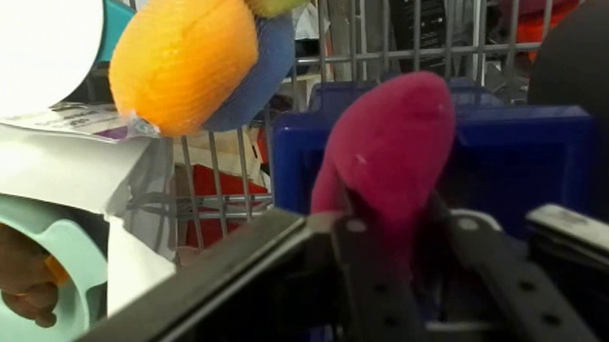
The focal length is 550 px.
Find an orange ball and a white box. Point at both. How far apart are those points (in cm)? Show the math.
Orange ball: at (187, 52), depth ≈ 24.3 cm
White box: at (100, 178), depth ≈ 27.6 cm
Gap across the image ≈ 7.6 cm
Depth gap = 27.6 - 24.3 = 3.3 cm
Straight-line distance = sqrt(gap across the image^2 + depth gap^2) = sqrt(7.6^2 + 3.3^2) = 8.3 cm
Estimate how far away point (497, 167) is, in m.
0.234
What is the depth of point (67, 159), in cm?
29.0
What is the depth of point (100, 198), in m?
0.260
